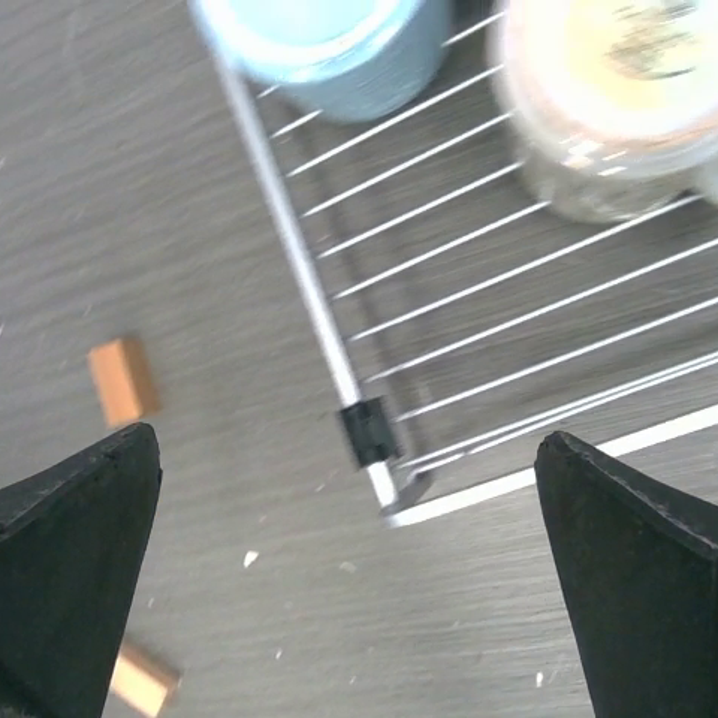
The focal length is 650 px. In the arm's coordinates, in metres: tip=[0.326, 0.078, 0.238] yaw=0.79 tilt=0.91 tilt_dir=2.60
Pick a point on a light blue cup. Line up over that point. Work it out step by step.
Light blue cup: at (332, 38)
Spot straight below the gripper: (468, 399)
Error right in the image ~ -0.035 m
Error up in the image ~ 0.145 m
Image right, in the arm's axes = (cos(yaw), sin(yaw)) = (cos(0.79), sin(0.79)) = (0.704, 0.710)
Image up, in the arm's axes = (-sin(yaw), cos(yaw)) = (-0.710, 0.704)
Move = error right * image right + error up * image up = -0.035 * (0.704, 0.710) + 0.145 * (-0.710, 0.704) = (-0.128, 0.077) m
Target = tip + move = (0.326, 0.078) + (-0.128, 0.077) = (0.198, 0.155) m
Distance to move = sqrt((-0.128)**2 + 0.077**2) = 0.149 m
Lined up before moving (within 0.02 m)? 0.149 >= 0.02, so no
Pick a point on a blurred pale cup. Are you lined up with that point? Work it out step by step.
Blurred pale cup: at (645, 77)
Spot straight below the gripper: (468, 399)
Error right in the image ~ 0.072 m
Error up in the image ~ 0.104 m
Image right, in the arm's axes = (cos(yaw), sin(yaw)) = (cos(0.79), sin(0.79)) = (0.704, 0.710)
Image up, in the arm's axes = (-sin(yaw), cos(yaw)) = (-0.710, 0.704)
Move = error right * image right + error up * image up = 0.072 * (0.704, 0.710) + 0.104 * (-0.710, 0.704) = (-0.023, 0.124) m
Target = tip + move = (0.326, 0.078) + (-0.023, 0.124) = (0.303, 0.202) m
Distance to move = sqrt((-0.023)**2 + 0.124**2) = 0.126 m
Lined up (within 0.02 m)? 0.126 >= 0.02, so no
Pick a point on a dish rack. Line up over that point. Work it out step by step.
Dish rack: at (512, 284)
Spot straight below the gripper: (468, 399)
Error right in the image ~ 0.024 m
Error up in the image ~ 0.063 m
Image right, in the arm's axes = (cos(yaw), sin(yaw)) = (cos(0.79), sin(0.79)) = (0.704, 0.710)
Image up, in the arm's axes = (-sin(yaw), cos(yaw)) = (-0.710, 0.704)
Move = error right * image right + error up * image up = 0.024 * (0.704, 0.710) + 0.063 * (-0.710, 0.704) = (-0.028, 0.061) m
Target = tip + move = (0.326, 0.078) + (-0.028, 0.061) = (0.298, 0.139) m
Distance to move = sqrt((-0.028)**2 + 0.061**2) = 0.067 m
Lined up before moving (within 0.02 m)? 0.067 >= 0.02, so no
